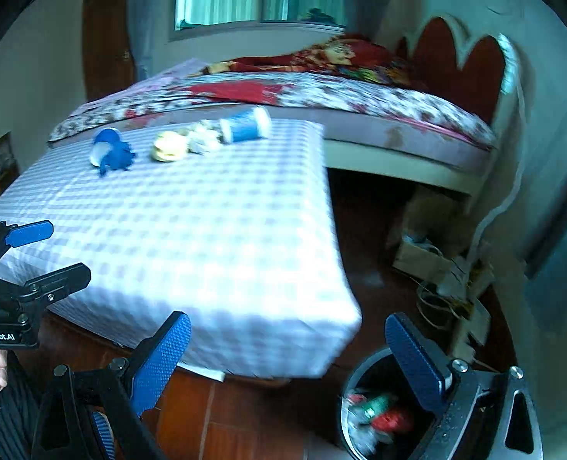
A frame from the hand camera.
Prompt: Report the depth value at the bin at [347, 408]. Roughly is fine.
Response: That's 26 cm.

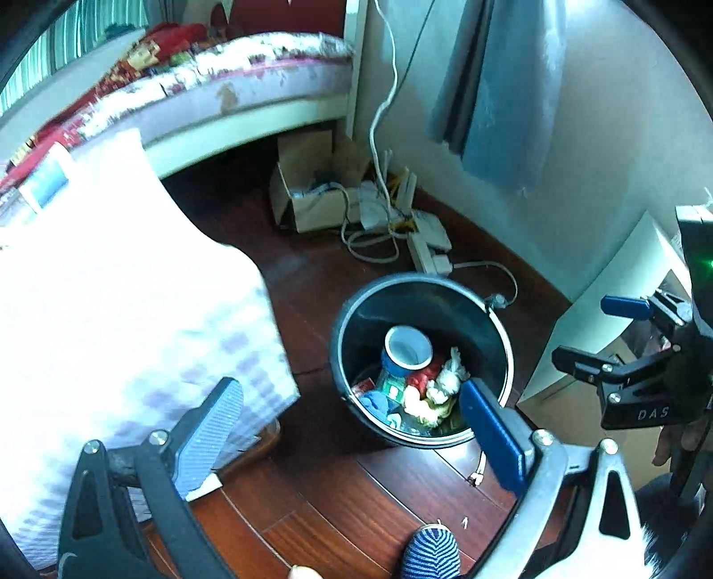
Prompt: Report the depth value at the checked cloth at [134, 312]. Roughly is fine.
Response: That's 10 cm.

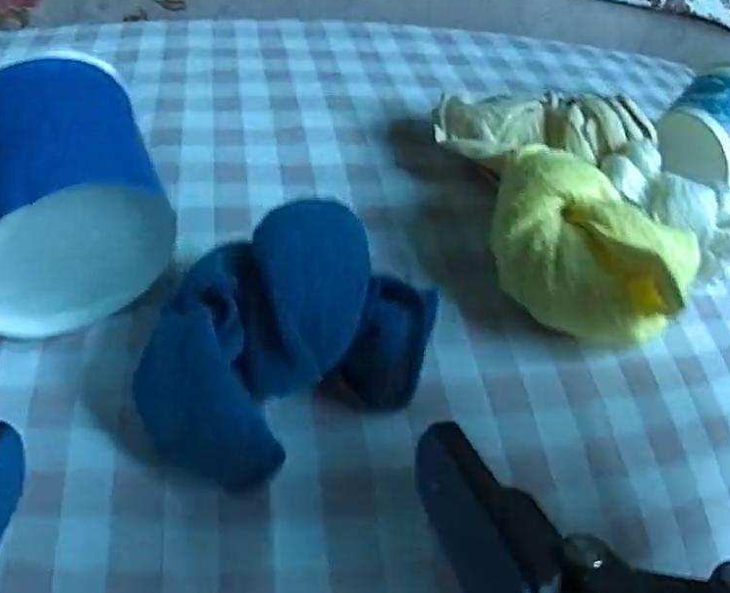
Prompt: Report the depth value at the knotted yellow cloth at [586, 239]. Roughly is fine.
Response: That's 19 cm.

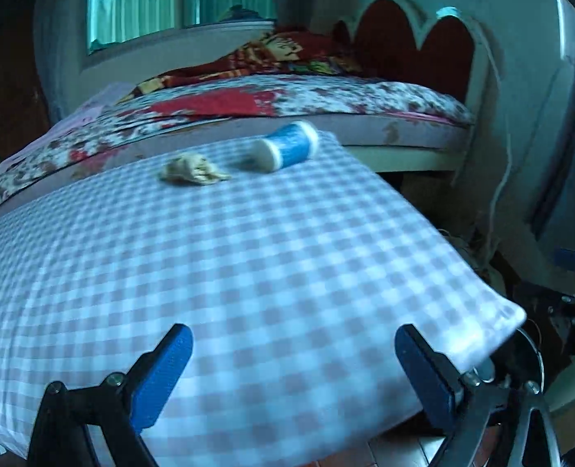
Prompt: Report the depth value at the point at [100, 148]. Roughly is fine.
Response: That's 46 cm.

